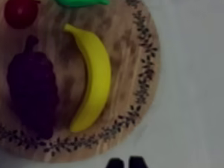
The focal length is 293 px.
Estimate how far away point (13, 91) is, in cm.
33.3
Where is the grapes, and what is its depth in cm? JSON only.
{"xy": [32, 92], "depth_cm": 33.0}
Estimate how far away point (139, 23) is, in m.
0.433
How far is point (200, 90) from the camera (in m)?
0.483
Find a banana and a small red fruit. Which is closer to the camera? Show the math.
Banana: pixel (91, 84), depth ≈ 37.7 cm
Small red fruit: pixel (20, 12), depth ≈ 33.5 cm
Depths: 33.5 < 37.7
Closer to the camera: small red fruit
